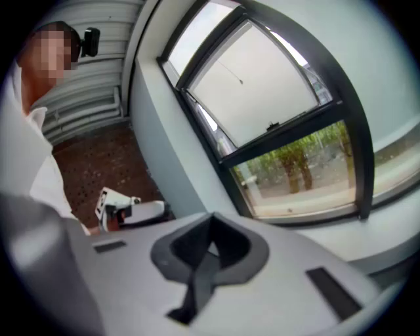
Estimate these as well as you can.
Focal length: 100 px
I need to know: is point [148, 89] nearer the camera than point [131, 161] is? Reply YES or NO.
Answer: YES.
For this image, determine the depth of point [128, 194]. Measure in m. A rough figure will do.
Answer: About 1.18 meters.
what is distance of point [226, 194] to the camera
Measure in m. A rough figure will do.
Answer: About 0.81 meters.
Is the distance from the camera to point [208, 121] greater than the distance to point [281, 218]? Reply YES or NO.
Answer: YES.
What's the distance from my viewpoint to point [193, 201]? Measure in m. A rough figure will do.
Answer: About 0.71 meters.
